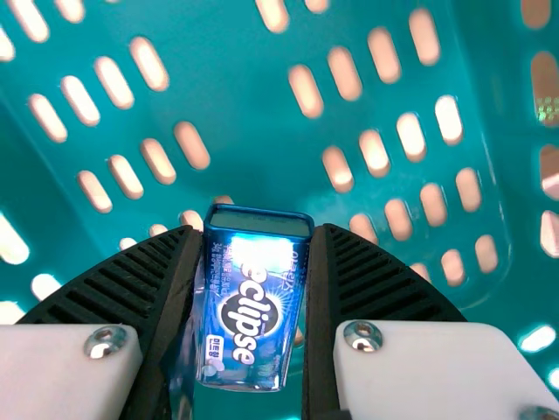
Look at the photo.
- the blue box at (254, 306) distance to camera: 4.9 inches
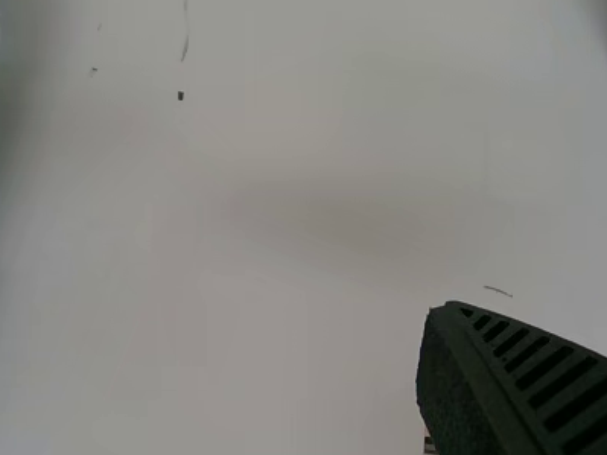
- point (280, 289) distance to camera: 14.9 inches
